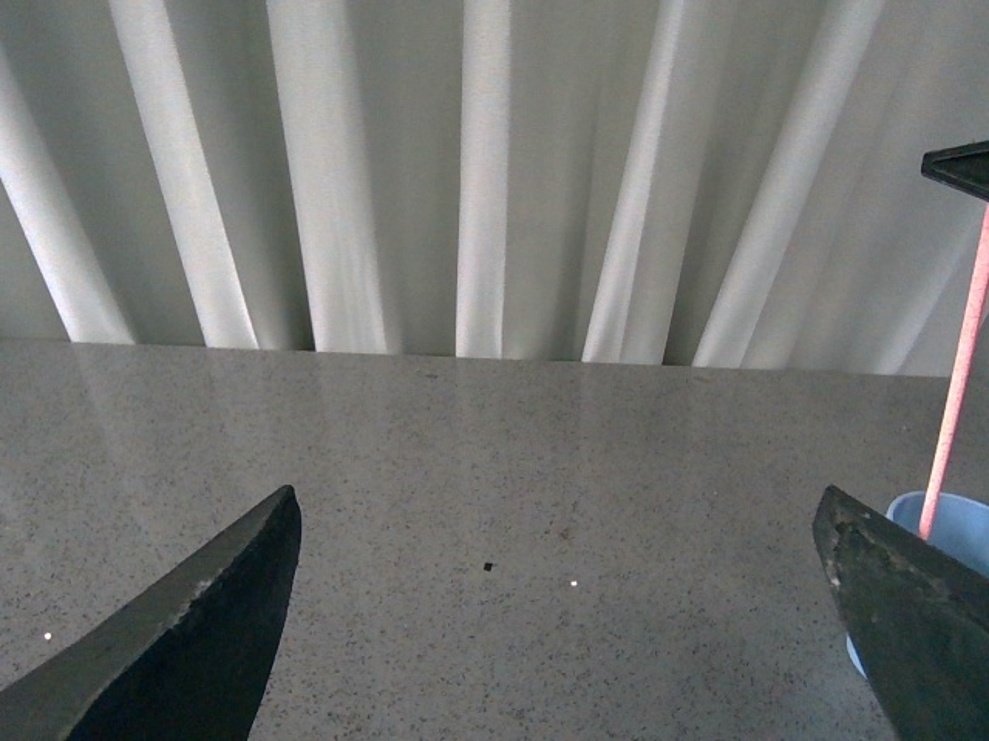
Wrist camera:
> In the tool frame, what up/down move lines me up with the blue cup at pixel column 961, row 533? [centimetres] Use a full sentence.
For the arm to point straight at the blue cup at pixel column 961, row 533, its up/down shift in the gripper frame is 17.9 cm down.
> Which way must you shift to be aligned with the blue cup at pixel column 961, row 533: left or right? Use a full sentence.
With the gripper as reference, the blue cup at pixel column 961, row 533 sits to the right.
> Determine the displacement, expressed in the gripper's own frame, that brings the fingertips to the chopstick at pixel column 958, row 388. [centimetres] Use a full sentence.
Measured from the fingertips in the gripper frame, the chopstick at pixel column 958, row 388 lies 20.9 cm to the right, 7.7 cm down and 16.8 cm forward.
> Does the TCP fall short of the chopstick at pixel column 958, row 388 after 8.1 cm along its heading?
yes
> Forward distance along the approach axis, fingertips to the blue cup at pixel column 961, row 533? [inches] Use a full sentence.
The forward offset of the blue cup at pixel column 961, row 533 from the gripper's fingertips along the approach axis is 7.0 in.
